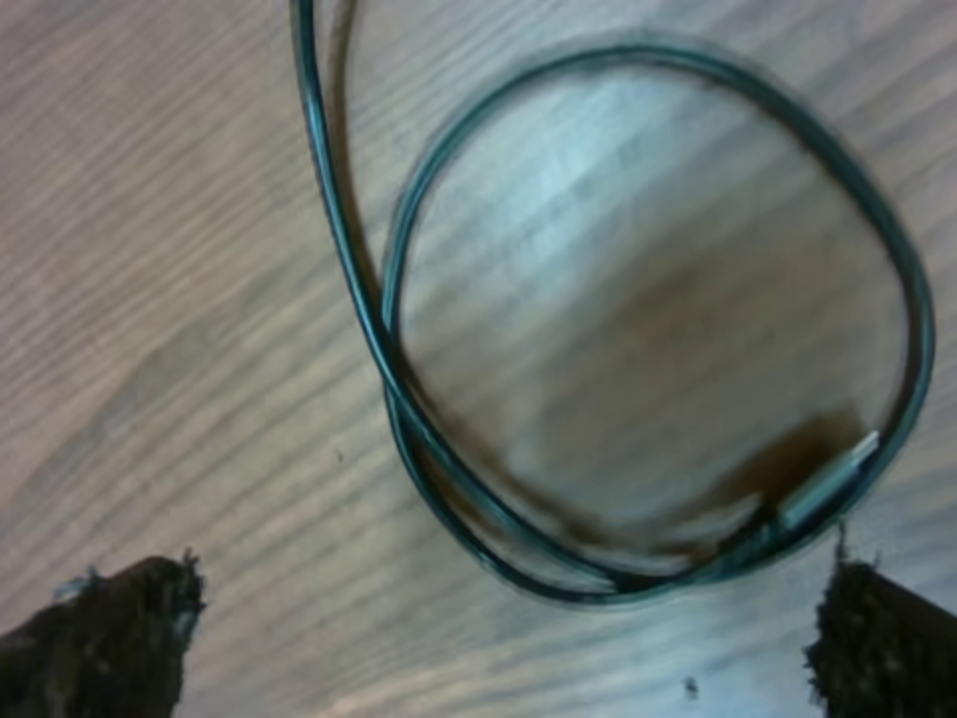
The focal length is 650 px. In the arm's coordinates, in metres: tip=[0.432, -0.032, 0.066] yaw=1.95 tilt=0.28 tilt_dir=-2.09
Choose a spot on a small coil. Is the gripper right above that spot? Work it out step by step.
Small coil: at (920, 318)
Going straight down, the gripper lands at: (567, 432)
Gap right in the image ≈ 0.079 m
Gap up in the image ≈ 0.032 m
Image right, in the arm's axes = (cos(yaw), sin(yaw)) = (cos(1.95), sin(1.95)) = (-0.370, 0.929)
Image up, in the arm's axes = (-sin(yaw), cos(yaw)) = (-0.929, -0.370)
Move = gap right × image right + gap up × image up = 0.079 × (-0.370, 0.929) + 0.032 × (-0.929, -0.370) = (-0.059, 0.062) m
Target = tip + move = (0.432, -0.032) + (-0.059, 0.062) = (0.373, 0.030) m
Length of the move = √((-0.059)² + 0.062²) = 0.086 m
Lined up (within 0.02 m)? 0.086 ≥ 0.02, so no
